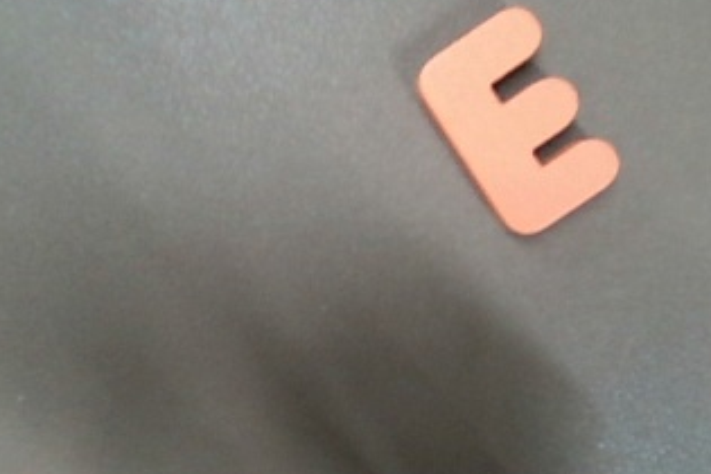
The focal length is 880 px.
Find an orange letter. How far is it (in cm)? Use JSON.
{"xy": [493, 134], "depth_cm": 13.6}
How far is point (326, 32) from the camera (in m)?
0.14
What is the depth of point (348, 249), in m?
0.15
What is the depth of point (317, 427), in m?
0.15
